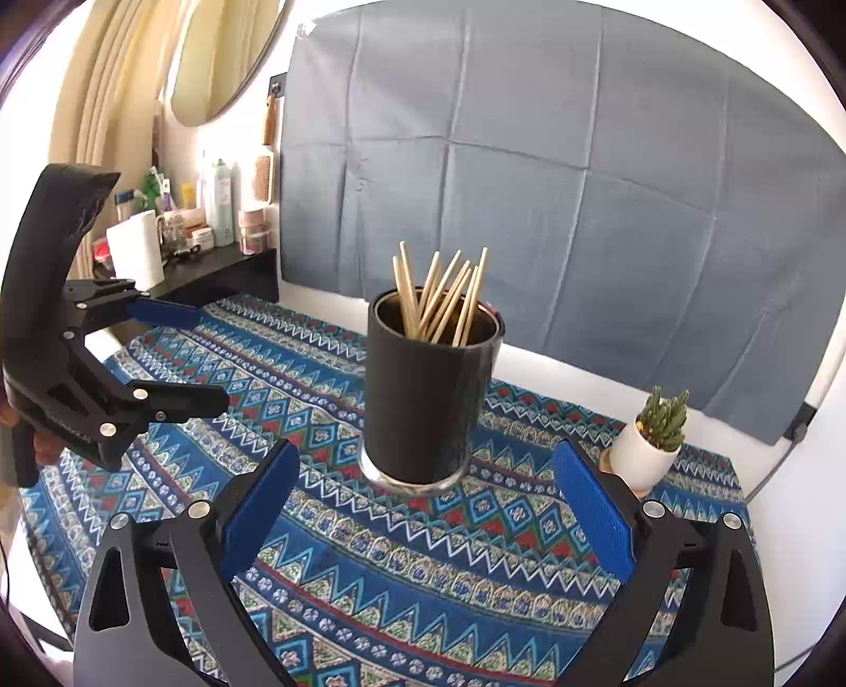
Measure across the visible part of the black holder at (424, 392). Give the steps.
Actual span ≈ 9.4 cm
Edges: (365, 387), (481, 404)
Apparent span = sqrt((481 - 365)^2 + (404 - 387)^2) = 117 px
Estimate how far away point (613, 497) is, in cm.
7.1
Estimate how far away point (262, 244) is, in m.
0.640
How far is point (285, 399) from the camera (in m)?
0.376
